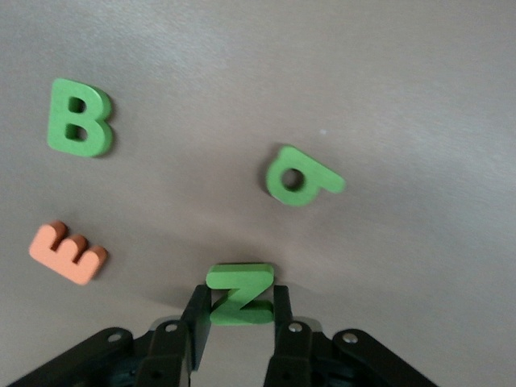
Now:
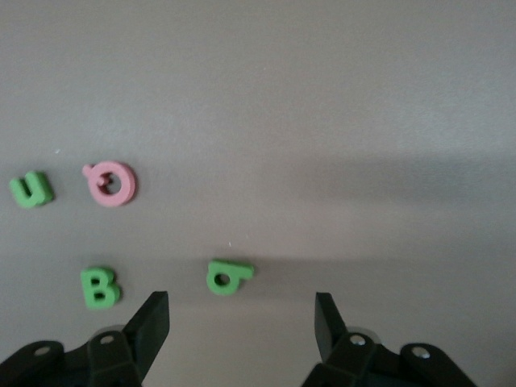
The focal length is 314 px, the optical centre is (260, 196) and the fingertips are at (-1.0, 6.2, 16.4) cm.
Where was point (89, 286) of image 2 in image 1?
[64, 111]
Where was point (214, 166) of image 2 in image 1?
out of view
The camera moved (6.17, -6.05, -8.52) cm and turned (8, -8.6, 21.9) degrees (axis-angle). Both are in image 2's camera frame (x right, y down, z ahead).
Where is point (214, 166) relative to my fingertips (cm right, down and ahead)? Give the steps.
Same point in image 1: out of view, so can't triangulate
Depth by eye ≈ 22.3 cm
Right of the camera = (x - centre x) * depth / focal length = (214 - 260) * 22.3 / 314 = -3.3 cm
Down from the camera = (y - centre y) * depth / focal length = (166 - 196) * 22.3 / 314 = -2.1 cm
Offset = (right, down, depth) - fingertips = (-3.3, -2.1, 22.3) - (-1.0, 6.2, 16.4) = (-2.3, -8.3, 5.9) cm
Would closing now pinch that exact spot? no
